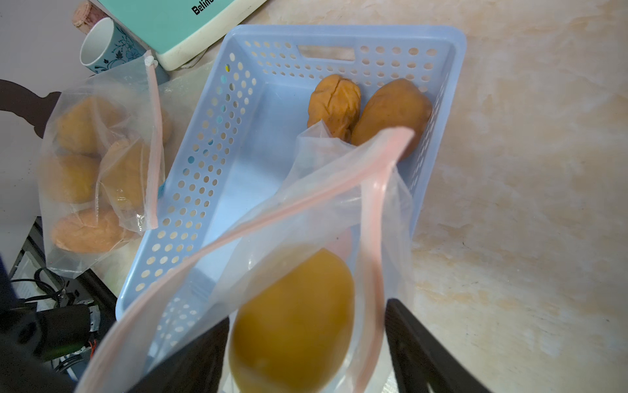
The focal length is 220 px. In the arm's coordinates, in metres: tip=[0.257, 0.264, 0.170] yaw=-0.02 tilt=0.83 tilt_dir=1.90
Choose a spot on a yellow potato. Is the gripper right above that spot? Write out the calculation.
Yellow potato: at (291, 323)
Spot straight below the gripper: (307, 314)
Error right in the image ~ -0.006 m
Error up in the image ~ -0.002 m
Image right, in the arm's axes = (cos(yaw), sin(yaw)) = (cos(-0.02), sin(-0.02)) = (1.000, -0.020)
Image up, in the arm's axes = (-sin(yaw), cos(yaw)) = (0.020, 1.000)
Move = error right * image right + error up * image up = -0.006 * (1.000, -0.020) + (-0.002) * (0.020, 1.000) = (-0.006, -0.002) m
Goal = tip + move = (0.257, 0.264) + (-0.006, -0.002) = (0.251, 0.262) m
Distance to move = sqrt((-0.006)**2 + (-0.002)**2) = 0.006 m
Lined up (within 0.02 m)? 0.006 < 0.02, so yes
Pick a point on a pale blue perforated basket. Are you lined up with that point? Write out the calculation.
Pale blue perforated basket: at (339, 33)
Spot straight below the gripper: (307, 314)
Error right in the image ~ 0.008 m
Error up in the image ~ 0.217 m
Image right, in the arm's axes = (cos(yaw), sin(yaw)) = (cos(-0.02), sin(-0.02)) = (1.000, -0.020)
Image up, in the arm's axes = (-sin(yaw), cos(yaw)) = (0.020, 1.000)
Move = error right * image right + error up * image up = 0.008 * (1.000, -0.020) + 0.217 * (0.020, 1.000) = (0.012, 0.217) m
Goal = tip + move = (0.257, 0.264) + (0.012, 0.217) = (0.269, 0.481) m
Distance to move = sqrt(0.012**2 + 0.217**2) = 0.217 m
Lined up (within 0.02 m)? 0.217 >= 0.02, so no
